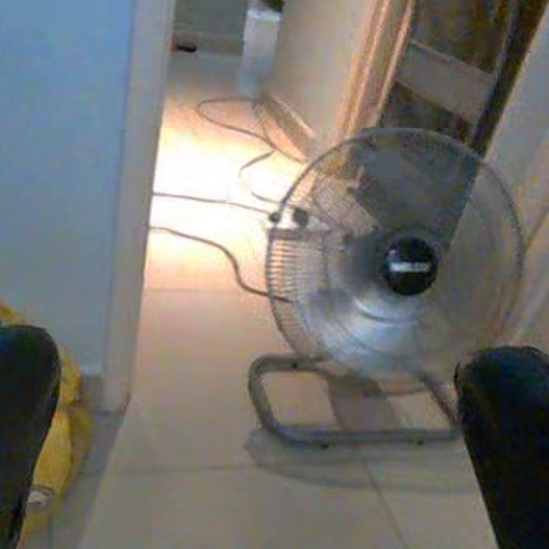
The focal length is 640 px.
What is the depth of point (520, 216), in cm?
117.1
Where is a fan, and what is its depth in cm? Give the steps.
Position in the image: (396, 239)
Endpoints: (266, 273), (513, 306)
Size in pixels = √((513 − 266)² + (306 − 273)²) = 249 px
Actual size ≈ 45.3 cm
Depth = focal length × actual size ÷ size in pixels = 640 × 45.3 ÷ 249 = 116.4 cm
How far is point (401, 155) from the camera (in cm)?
103.6
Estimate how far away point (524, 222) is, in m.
1.161
